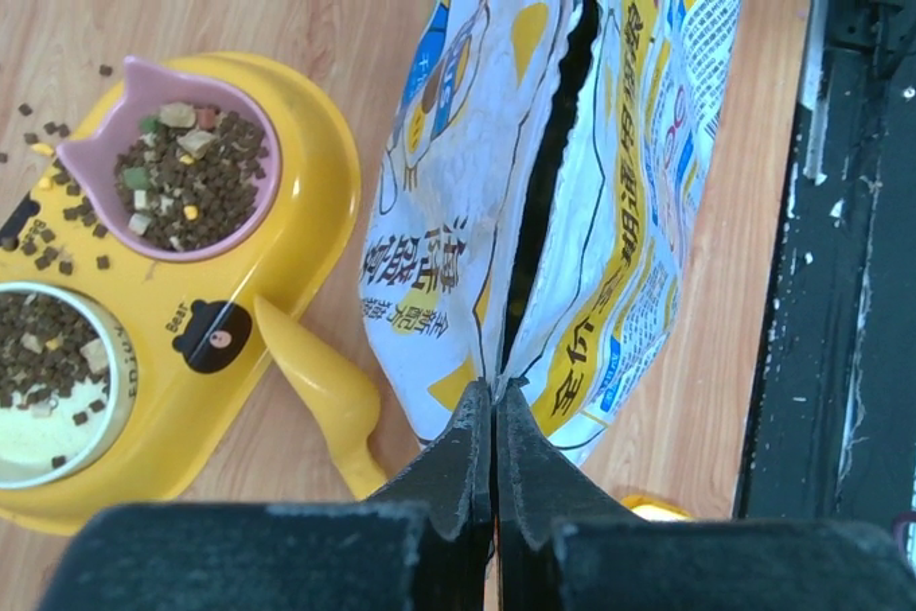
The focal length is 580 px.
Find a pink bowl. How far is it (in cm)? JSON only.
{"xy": [159, 86], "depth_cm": 38.9}
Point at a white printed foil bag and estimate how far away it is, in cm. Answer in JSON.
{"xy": [546, 160], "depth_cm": 15.1}
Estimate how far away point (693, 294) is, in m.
0.429
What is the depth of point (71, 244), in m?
0.381
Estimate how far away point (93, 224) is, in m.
0.381
